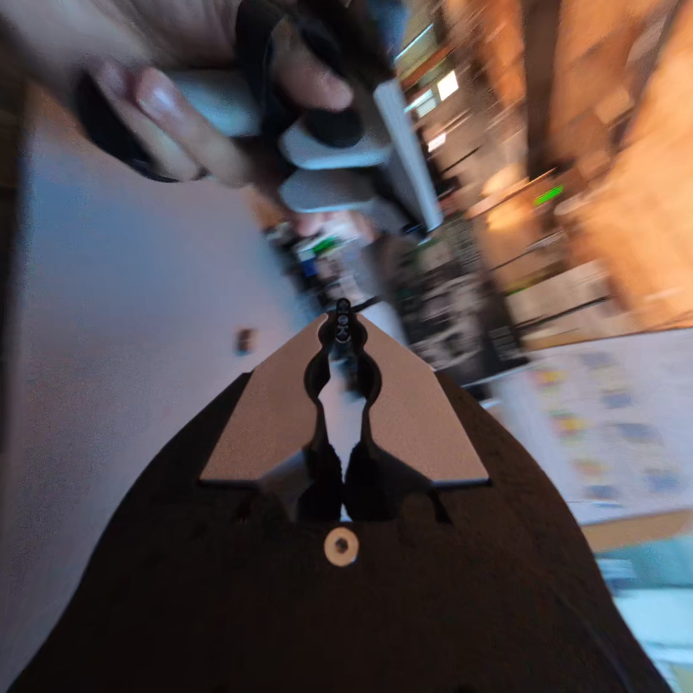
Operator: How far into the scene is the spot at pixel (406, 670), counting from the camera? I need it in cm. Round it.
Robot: Approx. 4 cm
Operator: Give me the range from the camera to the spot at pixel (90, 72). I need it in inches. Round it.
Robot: Approx. 5 in
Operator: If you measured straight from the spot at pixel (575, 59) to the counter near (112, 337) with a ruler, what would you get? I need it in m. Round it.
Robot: Approx. 6.42 m
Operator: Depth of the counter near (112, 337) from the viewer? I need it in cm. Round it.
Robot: Approx. 15 cm
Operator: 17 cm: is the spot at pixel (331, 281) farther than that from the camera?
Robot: Yes
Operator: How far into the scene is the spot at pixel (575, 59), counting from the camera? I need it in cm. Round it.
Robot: Approx. 400 cm
